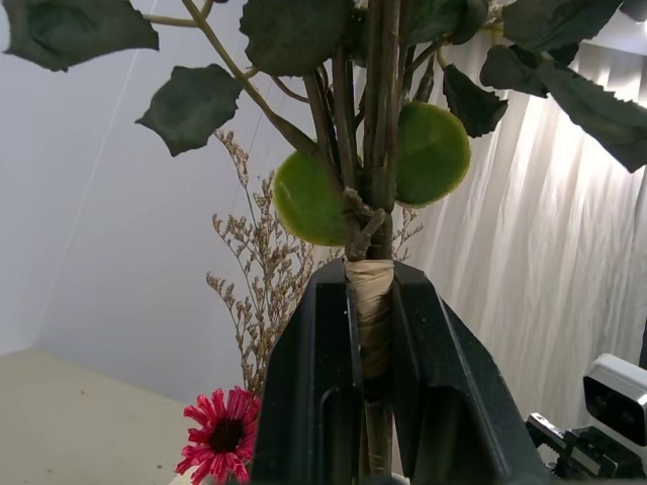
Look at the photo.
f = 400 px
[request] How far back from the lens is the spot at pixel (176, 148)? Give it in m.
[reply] approx. 0.097 meters
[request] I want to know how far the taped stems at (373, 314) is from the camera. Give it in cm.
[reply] approx. 8.1 centimeters
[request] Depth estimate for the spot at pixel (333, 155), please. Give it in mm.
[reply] approx. 89 millimeters
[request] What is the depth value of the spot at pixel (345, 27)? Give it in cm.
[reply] approx. 8.0 centimeters
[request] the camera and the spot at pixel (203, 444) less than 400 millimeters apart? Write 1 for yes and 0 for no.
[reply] 1
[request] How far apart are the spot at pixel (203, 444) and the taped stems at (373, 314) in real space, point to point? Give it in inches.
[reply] approx. 7.9 inches
